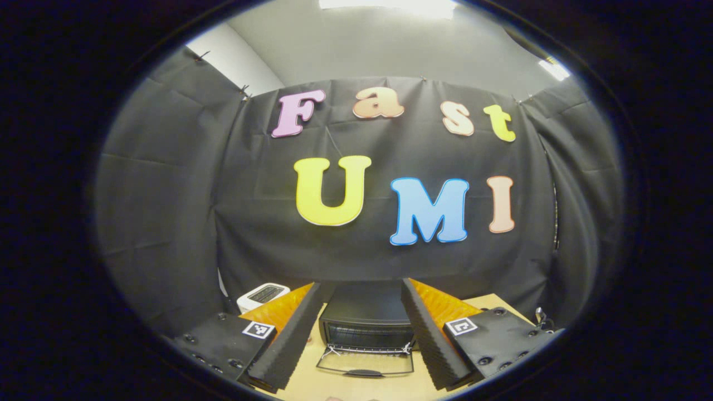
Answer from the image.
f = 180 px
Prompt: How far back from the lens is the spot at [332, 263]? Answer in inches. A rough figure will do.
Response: About 29 inches

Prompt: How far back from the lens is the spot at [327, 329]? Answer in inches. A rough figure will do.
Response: About 15 inches

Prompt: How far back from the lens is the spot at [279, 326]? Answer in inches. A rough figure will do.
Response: About 3 inches

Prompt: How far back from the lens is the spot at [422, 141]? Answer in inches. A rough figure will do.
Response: About 29 inches

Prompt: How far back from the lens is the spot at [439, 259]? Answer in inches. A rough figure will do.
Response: About 27 inches

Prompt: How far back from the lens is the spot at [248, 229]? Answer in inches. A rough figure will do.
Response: About 31 inches

